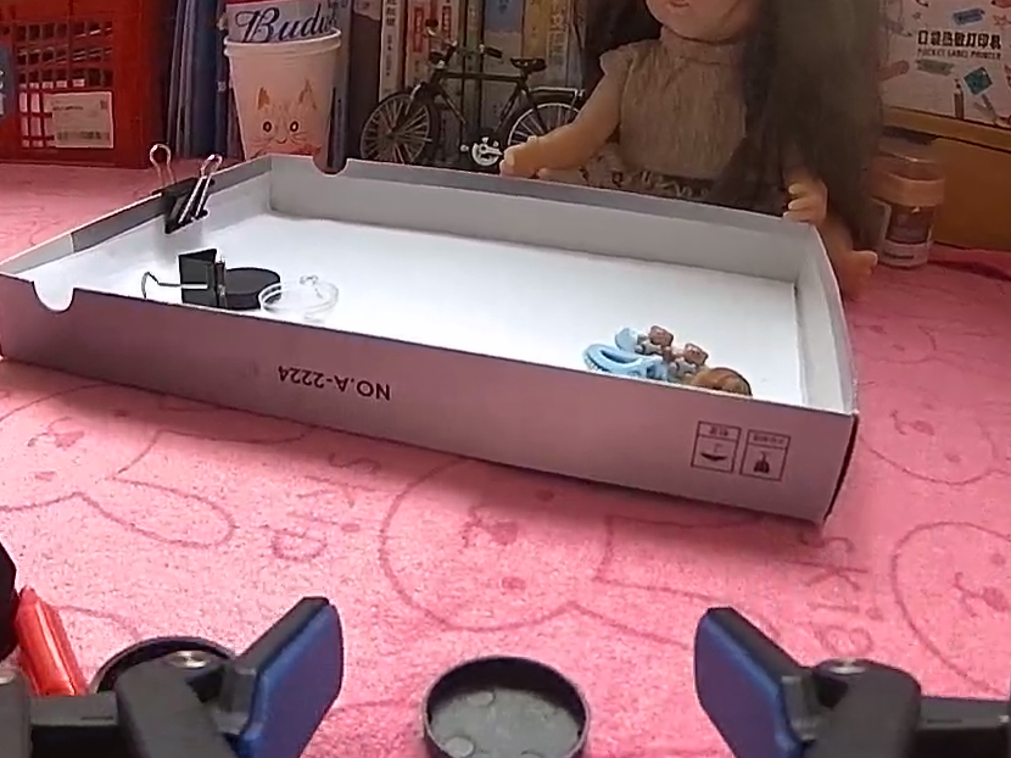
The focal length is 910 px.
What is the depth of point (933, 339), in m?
0.408
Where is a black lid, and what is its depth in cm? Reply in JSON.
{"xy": [504, 722], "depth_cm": 17.6}
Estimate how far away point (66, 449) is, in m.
0.255
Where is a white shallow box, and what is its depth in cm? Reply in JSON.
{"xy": [417, 395], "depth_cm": 26.4}
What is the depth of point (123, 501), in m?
0.234
